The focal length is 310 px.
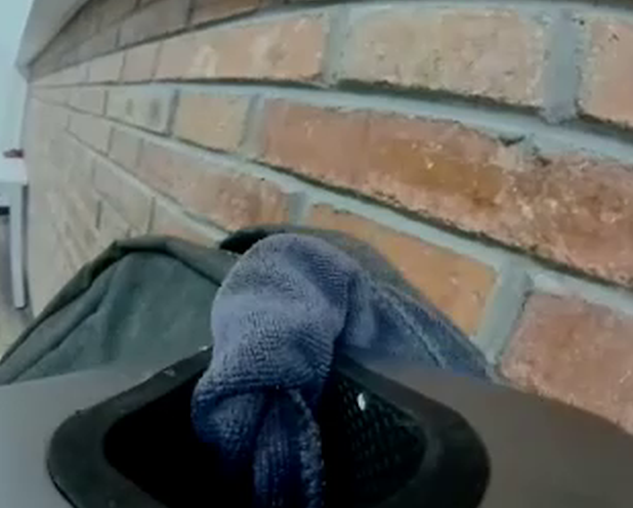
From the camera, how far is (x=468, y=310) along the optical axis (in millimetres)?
140

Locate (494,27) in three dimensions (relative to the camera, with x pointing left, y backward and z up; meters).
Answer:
(-0.085, -0.110, 0.097)

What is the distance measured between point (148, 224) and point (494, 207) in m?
0.314

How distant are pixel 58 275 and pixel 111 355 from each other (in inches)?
29.84

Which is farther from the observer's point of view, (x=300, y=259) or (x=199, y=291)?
(x=199, y=291)

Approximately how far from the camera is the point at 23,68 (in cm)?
166.3

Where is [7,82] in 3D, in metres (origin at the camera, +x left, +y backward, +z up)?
(2.663, -1.625, 1.378)

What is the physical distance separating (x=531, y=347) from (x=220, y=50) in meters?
0.284

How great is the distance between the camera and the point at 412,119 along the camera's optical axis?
0.141 m

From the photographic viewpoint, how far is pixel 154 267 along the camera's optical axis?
166mm

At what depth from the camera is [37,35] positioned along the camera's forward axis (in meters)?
0.715

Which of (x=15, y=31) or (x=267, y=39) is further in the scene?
(x=15, y=31)

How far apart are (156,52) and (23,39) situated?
131.1cm

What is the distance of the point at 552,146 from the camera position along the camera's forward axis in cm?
10.9

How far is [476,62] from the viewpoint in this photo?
0.119m

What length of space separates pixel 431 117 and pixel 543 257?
79mm

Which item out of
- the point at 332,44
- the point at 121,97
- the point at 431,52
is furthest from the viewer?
the point at 121,97

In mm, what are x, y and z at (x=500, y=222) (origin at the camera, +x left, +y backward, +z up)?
(-79, -127, 11)

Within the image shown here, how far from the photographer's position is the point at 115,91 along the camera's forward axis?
356 millimetres

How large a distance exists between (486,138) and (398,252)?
6.7cm

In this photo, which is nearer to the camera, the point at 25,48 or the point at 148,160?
the point at 148,160

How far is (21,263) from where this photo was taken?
121.9cm

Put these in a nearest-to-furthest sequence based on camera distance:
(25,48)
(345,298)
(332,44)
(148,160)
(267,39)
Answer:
(345,298)
(332,44)
(267,39)
(148,160)
(25,48)
